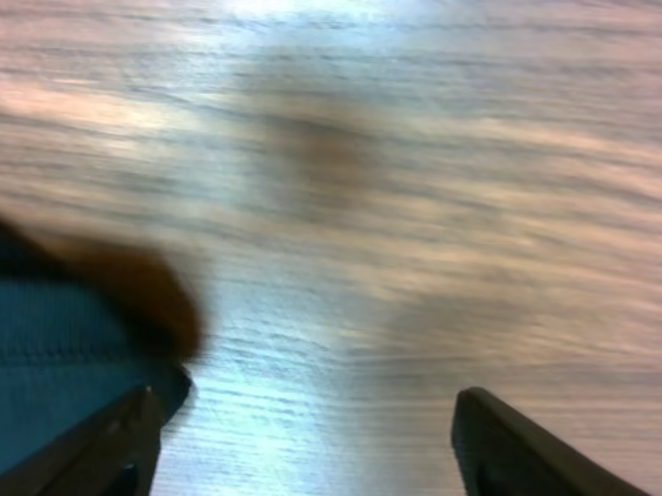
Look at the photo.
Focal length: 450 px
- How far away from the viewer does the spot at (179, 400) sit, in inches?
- 5.6 in
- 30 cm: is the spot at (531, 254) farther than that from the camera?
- no
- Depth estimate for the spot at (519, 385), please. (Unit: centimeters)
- 15.1 cm
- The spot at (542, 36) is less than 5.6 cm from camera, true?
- no
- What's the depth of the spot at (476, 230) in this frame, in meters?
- 0.135 m
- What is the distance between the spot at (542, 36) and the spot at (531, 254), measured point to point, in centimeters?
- 6.1 cm
